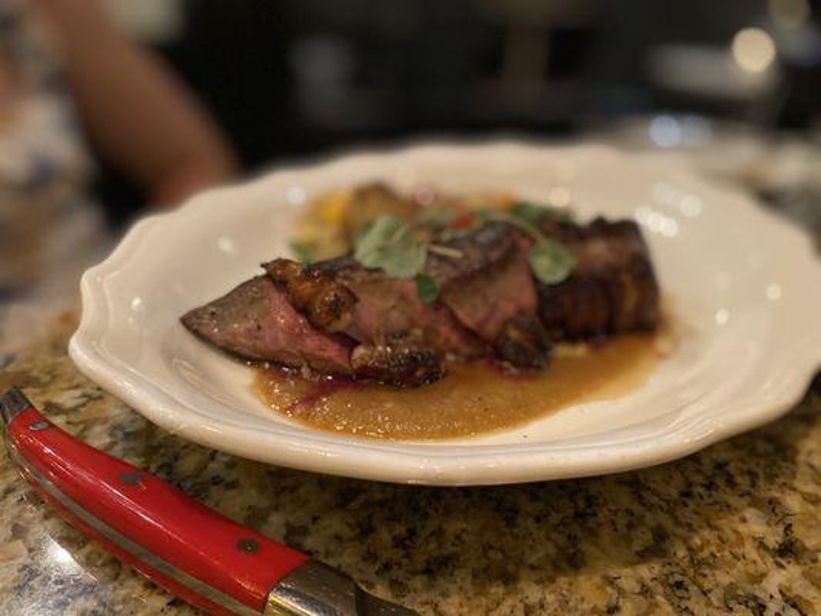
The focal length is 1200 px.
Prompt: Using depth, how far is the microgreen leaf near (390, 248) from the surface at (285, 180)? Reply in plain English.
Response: approx 4.3in

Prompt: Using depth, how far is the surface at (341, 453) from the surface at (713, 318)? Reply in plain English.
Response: approx 7.4in

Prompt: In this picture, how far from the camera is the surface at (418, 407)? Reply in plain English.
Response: That's 15.2in.

